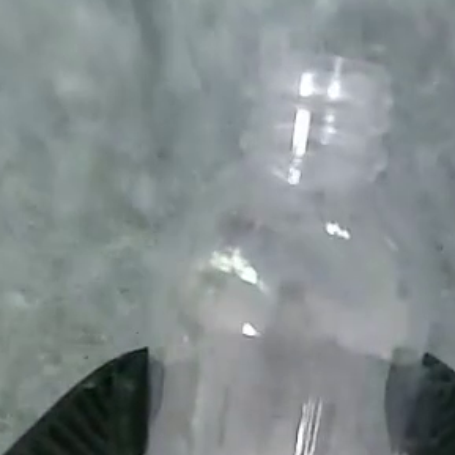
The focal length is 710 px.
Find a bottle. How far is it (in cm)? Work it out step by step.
Position in the image: (287, 306)
Opposite edges: (154, 339), (408, 360)
Size in pixels = √((408 − 154)² + (360 − 339)²) = 255 px
Real size ≈ 4.5 cm
Depth = focal length × real size ÷ size in pixels = 710 × 4.5 ÷ 255 = 12.5 cm
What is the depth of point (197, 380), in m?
0.124
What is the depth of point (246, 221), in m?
0.114
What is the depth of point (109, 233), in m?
0.123
